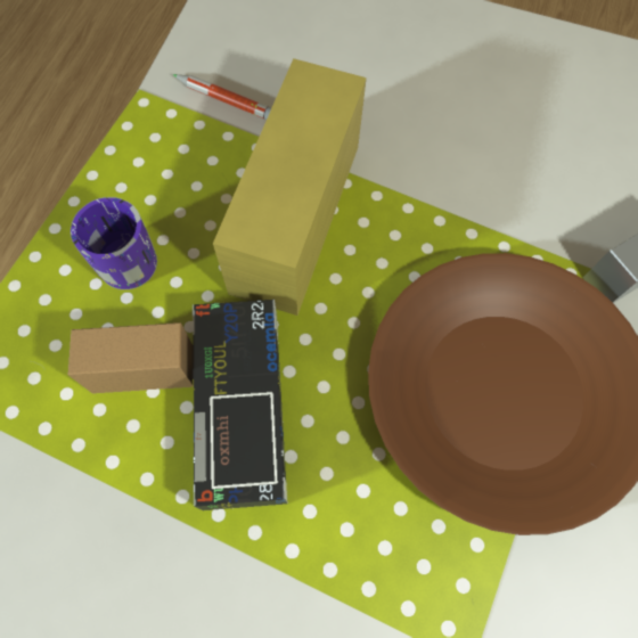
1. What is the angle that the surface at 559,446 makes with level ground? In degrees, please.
Roughly 2 degrees.
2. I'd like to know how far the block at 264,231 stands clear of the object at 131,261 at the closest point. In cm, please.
Roughly 5.8cm.
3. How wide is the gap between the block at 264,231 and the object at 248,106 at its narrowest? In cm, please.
Roughly 1.8cm.
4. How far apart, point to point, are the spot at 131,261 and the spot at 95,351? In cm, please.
Roughly 7.1cm.
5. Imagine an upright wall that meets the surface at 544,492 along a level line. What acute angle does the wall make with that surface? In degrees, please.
Roughly 61 degrees.
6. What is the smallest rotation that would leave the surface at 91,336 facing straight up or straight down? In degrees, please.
Roughly 0 degrees.
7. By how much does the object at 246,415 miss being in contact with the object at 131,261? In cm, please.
Roughly 5.2cm.
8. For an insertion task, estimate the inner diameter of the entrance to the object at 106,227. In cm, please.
Roughly 4.1cm.
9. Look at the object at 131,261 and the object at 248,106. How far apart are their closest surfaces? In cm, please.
Roughly 14.1cm.
